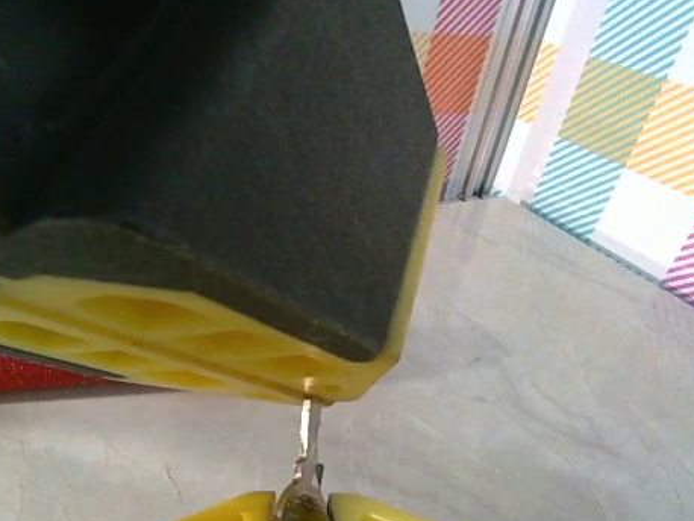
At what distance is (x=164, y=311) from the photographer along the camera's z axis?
0.176 feet

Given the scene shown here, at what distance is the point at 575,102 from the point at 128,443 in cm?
57.7

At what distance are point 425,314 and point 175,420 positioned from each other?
22.1 cm

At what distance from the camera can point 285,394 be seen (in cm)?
7.9

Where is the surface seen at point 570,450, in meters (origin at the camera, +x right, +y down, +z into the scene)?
(0.137, 0.117, 0.370)

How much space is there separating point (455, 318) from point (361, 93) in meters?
0.424

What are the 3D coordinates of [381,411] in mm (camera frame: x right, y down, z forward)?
(21, 94, 368)

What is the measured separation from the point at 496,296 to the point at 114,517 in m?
0.356

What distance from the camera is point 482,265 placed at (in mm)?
562

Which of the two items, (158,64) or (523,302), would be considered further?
(523,302)

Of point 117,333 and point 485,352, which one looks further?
point 485,352

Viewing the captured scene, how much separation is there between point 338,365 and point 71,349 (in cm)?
3.2

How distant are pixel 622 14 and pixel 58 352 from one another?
26.57 inches

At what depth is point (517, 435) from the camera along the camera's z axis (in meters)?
0.373

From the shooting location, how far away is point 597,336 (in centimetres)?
49.1

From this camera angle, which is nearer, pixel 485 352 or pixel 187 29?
pixel 187 29

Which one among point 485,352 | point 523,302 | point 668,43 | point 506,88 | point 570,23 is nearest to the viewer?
point 485,352

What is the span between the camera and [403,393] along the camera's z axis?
38.6 centimetres

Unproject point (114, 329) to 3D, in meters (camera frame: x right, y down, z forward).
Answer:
(-0.024, 0.007, 0.058)

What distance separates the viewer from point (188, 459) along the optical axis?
1.007ft

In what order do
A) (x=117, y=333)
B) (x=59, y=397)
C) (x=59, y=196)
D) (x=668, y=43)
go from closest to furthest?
(x=59, y=196) < (x=117, y=333) < (x=59, y=397) < (x=668, y=43)

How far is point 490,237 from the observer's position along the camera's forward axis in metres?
0.622

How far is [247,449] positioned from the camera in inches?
12.65
